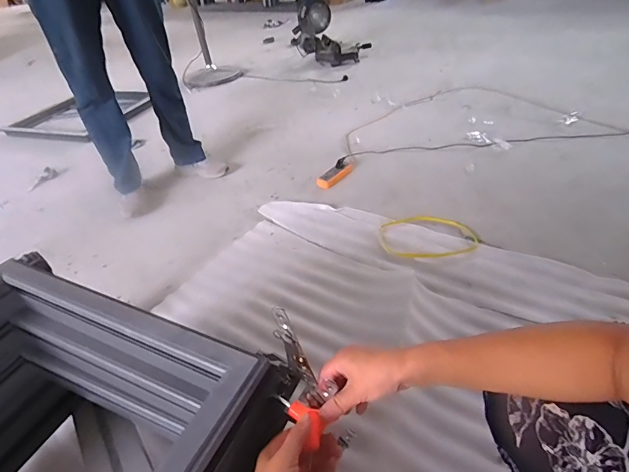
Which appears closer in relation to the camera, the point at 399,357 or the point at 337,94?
the point at 399,357

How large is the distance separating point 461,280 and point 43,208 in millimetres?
1763

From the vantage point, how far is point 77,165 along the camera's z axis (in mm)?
2003

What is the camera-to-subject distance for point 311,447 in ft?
1.428

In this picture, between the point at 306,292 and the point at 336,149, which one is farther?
the point at 336,149

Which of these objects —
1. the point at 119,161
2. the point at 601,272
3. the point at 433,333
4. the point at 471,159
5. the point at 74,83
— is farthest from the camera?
the point at 471,159

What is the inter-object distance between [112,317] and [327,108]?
84.53 inches

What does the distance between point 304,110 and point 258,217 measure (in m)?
1.259

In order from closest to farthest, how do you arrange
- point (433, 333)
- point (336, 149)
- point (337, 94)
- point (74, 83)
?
point (433, 333), point (74, 83), point (336, 149), point (337, 94)

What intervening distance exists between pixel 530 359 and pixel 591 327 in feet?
0.225

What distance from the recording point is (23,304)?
2.218ft

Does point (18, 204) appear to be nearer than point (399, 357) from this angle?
No

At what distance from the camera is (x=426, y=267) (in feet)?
3.848

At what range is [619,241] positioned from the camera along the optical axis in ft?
3.823

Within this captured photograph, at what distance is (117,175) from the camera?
158.0 centimetres

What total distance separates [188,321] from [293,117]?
5.373ft

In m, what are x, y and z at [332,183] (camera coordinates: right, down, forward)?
(0.078, -0.226, 1.671)

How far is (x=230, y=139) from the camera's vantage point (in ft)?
6.856

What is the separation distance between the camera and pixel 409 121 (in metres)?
2.140

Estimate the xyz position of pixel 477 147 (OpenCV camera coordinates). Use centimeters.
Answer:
(75.6, -41.1, 179.1)

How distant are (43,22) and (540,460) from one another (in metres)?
1.660

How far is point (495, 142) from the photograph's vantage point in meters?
1.769

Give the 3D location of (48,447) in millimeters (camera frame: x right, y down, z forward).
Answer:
(-567, 449, 821)
